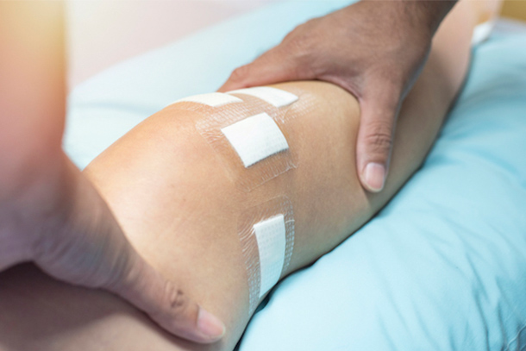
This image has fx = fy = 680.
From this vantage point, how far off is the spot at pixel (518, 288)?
about 0.468 metres
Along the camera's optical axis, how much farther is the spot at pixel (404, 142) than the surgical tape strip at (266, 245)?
about 0.125 metres
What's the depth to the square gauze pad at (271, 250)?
about 0.418 metres
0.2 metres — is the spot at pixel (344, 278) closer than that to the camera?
no
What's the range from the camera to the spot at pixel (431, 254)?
about 0.467 metres
